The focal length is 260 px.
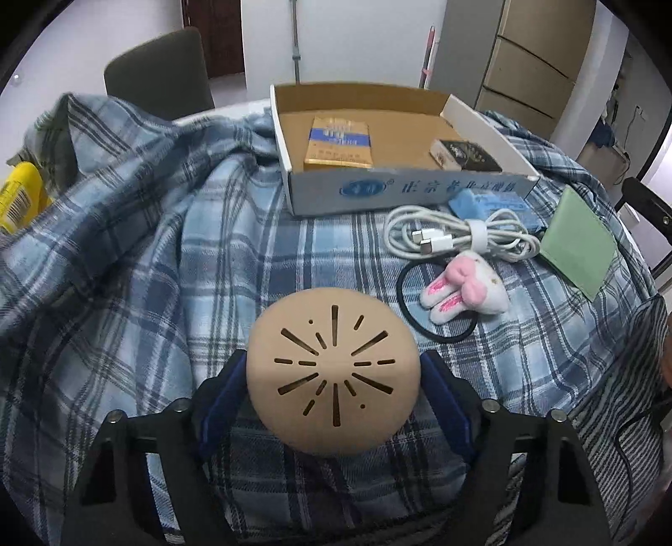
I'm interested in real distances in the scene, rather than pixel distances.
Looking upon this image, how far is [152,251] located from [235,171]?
0.262 ft

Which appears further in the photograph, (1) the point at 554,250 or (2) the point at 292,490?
(1) the point at 554,250

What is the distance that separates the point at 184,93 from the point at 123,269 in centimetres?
90.8

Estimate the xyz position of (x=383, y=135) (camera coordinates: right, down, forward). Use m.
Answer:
(0.052, -0.161, 0.244)

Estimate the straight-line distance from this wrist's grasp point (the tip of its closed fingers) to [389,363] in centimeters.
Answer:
3.3

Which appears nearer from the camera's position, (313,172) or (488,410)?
(488,410)

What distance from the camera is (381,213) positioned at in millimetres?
186

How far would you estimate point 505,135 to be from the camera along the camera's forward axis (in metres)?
0.284

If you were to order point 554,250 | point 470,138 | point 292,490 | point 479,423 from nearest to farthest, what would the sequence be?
point 479,423, point 292,490, point 554,250, point 470,138

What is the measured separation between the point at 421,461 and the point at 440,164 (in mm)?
248

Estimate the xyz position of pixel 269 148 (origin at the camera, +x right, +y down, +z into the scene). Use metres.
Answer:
(-0.059, -0.120, 0.202)

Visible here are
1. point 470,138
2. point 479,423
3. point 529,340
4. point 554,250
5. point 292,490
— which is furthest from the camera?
point 470,138

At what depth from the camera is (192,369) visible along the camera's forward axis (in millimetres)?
118

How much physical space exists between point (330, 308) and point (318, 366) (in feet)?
0.090

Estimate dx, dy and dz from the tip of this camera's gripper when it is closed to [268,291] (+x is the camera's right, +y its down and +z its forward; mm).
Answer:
(-38, -30, 14)

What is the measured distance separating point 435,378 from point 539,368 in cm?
10.5

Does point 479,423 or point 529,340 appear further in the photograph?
point 529,340

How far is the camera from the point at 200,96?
2.242 feet

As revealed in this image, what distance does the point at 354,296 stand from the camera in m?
0.123

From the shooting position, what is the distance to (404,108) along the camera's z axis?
28.0cm

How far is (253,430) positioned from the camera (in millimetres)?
104

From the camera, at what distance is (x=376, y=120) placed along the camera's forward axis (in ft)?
0.856

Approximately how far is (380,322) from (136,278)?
0.478ft

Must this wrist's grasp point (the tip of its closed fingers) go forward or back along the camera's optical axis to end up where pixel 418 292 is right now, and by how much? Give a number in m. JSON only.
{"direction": "forward", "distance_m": 0.022}

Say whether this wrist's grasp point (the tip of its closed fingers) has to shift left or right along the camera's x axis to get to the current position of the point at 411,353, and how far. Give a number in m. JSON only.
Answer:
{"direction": "right", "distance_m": 0.034}

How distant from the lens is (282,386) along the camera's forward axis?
9.9cm

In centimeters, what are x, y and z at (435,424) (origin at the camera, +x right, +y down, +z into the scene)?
(5.0, 7.1, 10.9)
